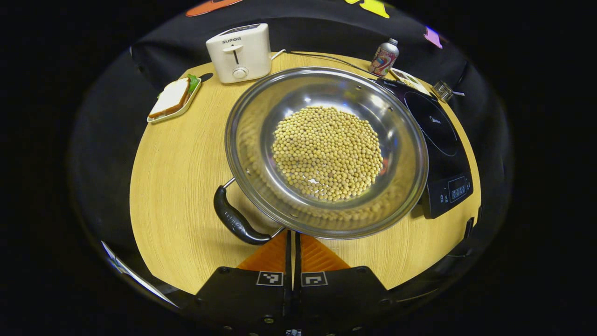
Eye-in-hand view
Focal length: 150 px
<question>what depth is pixel 182,213 at
Use centimetres. Just the number.</question>
<answer>17.0</answer>
<question>Depth of pixel 180,221 from the viewer in centimetres? Just the number.</question>
<answer>16.5</answer>
<question>Report the point-to-point distance between pixel 264,135 and pixel 336,158. Use centimetres. Just the number.</question>
<answer>10.9</answer>
<question>Looking at this photo, what's the depth of pixel 338,132 in centimetres? Just the number.</question>
<answer>22.3</answer>
<question>Estimate how far from the lens pixel 215,105 is. Use centimetres. Just the number.</question>
<answer>24.3</answer>
<question>Straight-line distance, pixel 355,116 to pixel 338,132 in centimetres? Just the number.</question>
<answer>5.3</answer>
